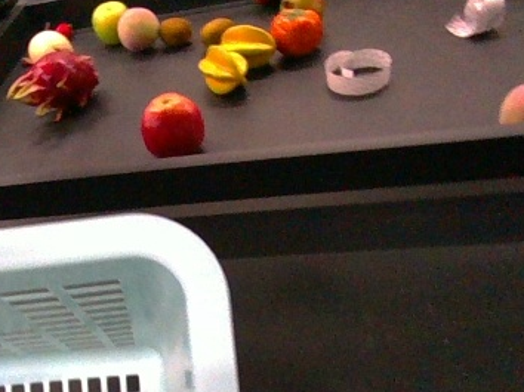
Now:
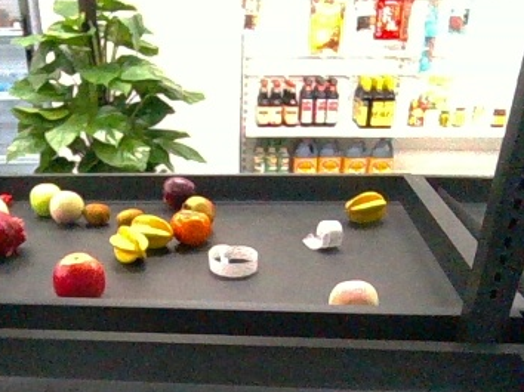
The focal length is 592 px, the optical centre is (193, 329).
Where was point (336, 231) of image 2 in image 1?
[495, 6]
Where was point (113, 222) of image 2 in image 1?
[197, 40]
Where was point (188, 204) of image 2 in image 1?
[289, 1]
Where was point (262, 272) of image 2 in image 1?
[399, 82]
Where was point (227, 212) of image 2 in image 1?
[338, 0]
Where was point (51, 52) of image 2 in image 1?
out of view
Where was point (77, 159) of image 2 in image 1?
out of view
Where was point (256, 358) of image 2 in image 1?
[420, 215]
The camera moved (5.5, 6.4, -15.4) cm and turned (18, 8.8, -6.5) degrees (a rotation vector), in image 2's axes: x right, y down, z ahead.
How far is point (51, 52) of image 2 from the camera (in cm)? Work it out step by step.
In image 1: out of view, so can't triangulate
Estimated depth ≈ 215.3 cm
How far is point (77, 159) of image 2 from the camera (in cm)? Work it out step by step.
In image 1: out of view, so can't triangulate
Estimated depth ≈ 217.5 cm
